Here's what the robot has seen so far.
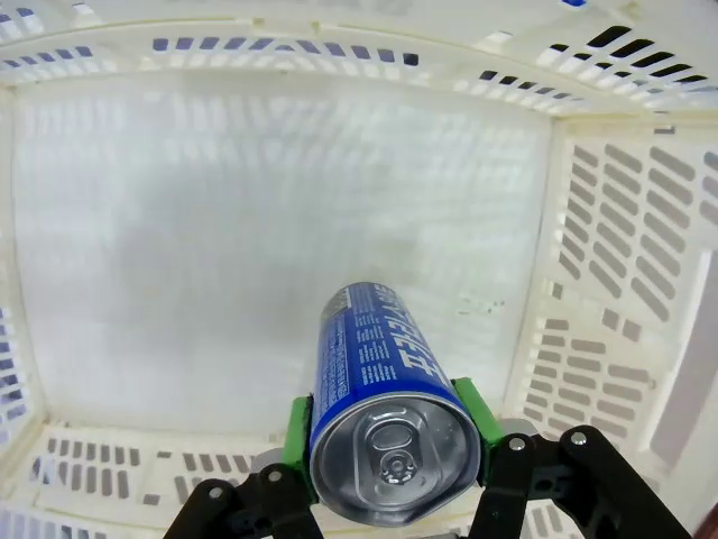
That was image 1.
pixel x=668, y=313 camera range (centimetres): 15.9
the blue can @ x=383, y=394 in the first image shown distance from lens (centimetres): 10.9
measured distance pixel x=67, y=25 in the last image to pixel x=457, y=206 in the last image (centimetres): 23.0
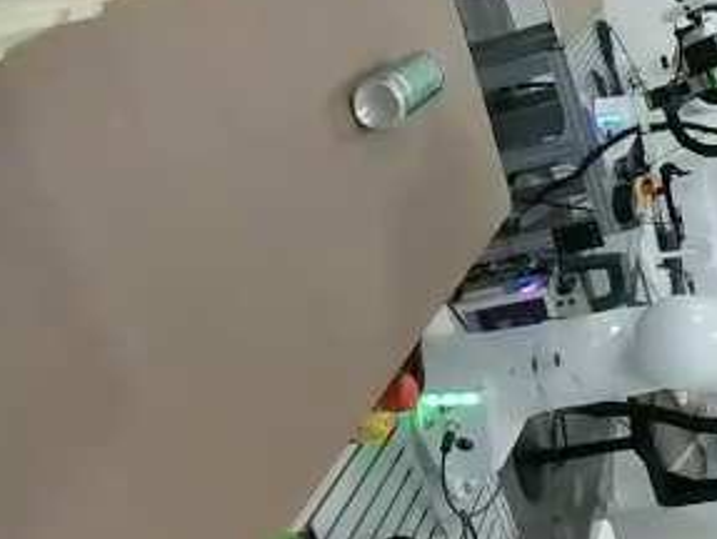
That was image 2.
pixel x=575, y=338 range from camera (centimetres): 105.2
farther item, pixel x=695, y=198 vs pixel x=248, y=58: pixel x=695, y=198
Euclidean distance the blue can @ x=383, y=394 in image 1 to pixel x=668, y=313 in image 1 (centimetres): 15.5
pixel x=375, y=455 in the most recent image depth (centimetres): 101.4
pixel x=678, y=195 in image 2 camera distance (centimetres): 294.8
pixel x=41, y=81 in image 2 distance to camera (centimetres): 46.9
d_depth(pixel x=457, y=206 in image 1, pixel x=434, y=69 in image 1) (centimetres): 7.1
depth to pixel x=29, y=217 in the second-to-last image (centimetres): 19.8
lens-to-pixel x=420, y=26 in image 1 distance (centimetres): 11.9
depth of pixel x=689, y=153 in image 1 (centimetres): 14.2
